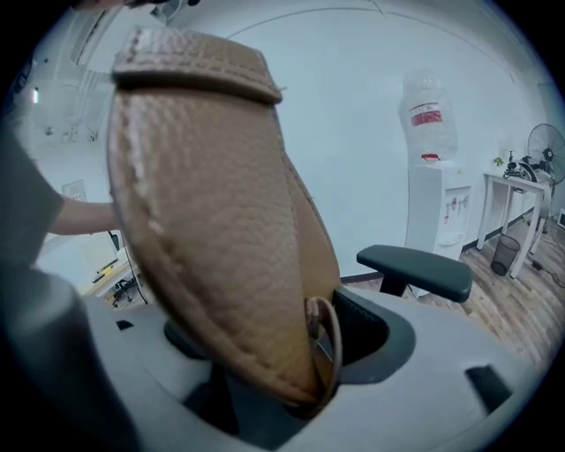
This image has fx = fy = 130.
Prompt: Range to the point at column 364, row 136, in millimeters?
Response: Its depth is about 617 mm.

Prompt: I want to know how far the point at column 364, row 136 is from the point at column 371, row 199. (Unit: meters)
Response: Somewhere around 0.377 m.

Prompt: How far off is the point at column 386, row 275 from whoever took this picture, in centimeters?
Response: Estimated at 24.8 cm.

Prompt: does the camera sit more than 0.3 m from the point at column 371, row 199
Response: yep

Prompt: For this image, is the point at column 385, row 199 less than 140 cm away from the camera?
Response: yep

